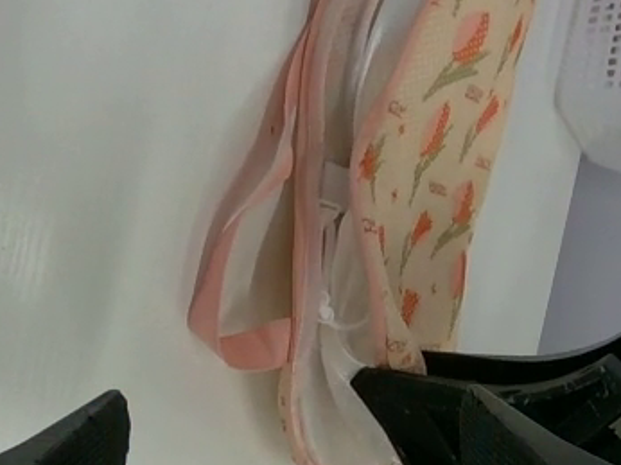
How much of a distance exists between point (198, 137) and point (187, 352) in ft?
0.295

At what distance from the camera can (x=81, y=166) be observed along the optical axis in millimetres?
241

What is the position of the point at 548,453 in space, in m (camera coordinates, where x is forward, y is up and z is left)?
(0.102, -0.033, -0.035)

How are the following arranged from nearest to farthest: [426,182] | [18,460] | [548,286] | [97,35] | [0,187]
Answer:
[18,460] → [0,187] → [97,35] → [426,182] → [548,286]

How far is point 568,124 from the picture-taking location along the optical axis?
0.724 meters

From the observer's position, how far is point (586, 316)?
839 millimetres

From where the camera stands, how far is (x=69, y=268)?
9.48 inches

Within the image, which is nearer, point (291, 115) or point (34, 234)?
point (34, 234)

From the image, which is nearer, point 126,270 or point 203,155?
point 126,270

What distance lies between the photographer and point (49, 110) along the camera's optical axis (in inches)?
8.99

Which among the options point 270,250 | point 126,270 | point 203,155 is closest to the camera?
point 126,270

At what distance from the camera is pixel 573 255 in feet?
2.828

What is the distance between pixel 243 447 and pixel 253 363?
62 mm

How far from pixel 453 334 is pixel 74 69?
28.2cm

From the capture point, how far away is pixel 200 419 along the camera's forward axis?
308 millimetres

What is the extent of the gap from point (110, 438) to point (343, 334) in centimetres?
19.2

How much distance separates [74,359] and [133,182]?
0.068m

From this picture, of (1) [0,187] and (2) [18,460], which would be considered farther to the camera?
(1) [0,187]

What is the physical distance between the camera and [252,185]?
31.8cm

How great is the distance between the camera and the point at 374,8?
330 mm

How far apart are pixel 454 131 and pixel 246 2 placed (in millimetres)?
134

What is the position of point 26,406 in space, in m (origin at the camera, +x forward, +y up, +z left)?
(0.231, -0.059, 0.097)

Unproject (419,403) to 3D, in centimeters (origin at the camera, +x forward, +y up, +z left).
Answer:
(29.6, -7.3, -4.6)
